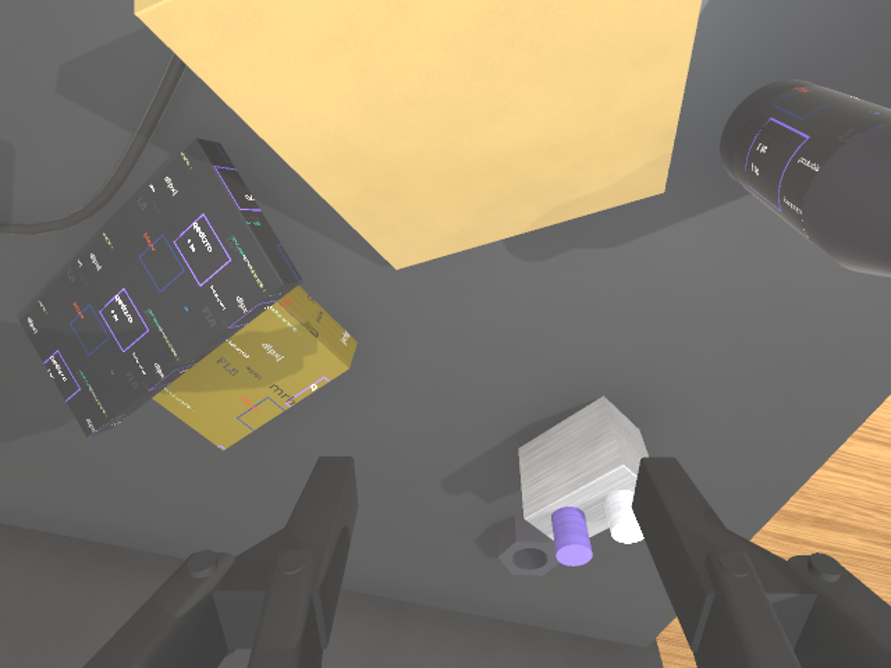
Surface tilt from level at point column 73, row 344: 28°
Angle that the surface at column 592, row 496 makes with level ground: 0°
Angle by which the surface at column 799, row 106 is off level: 90°
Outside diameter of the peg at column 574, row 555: 0.018 m
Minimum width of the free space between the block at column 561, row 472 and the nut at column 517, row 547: 0.041 m
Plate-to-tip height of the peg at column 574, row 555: 0.023 m
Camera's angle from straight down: 34°
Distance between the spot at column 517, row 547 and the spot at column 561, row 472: 0.097 m
